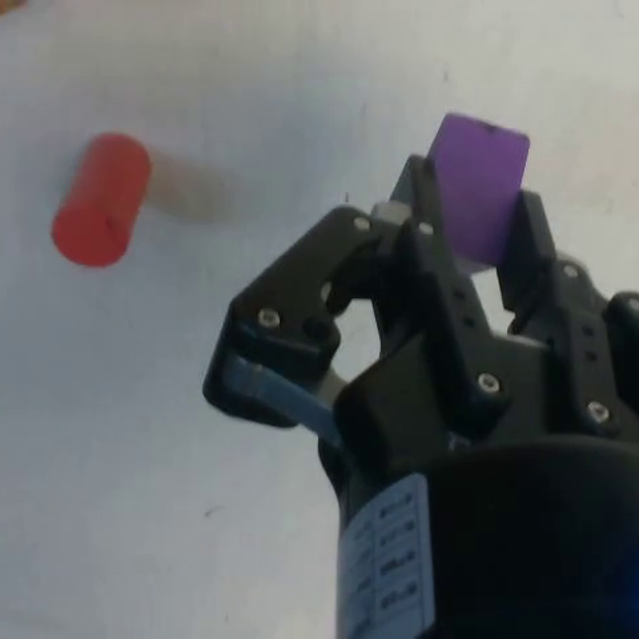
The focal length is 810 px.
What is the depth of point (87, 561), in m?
0.557
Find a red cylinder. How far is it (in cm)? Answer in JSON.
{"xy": [95, 220], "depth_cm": 31.5}
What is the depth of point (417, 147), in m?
0.361
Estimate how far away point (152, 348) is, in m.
0.434
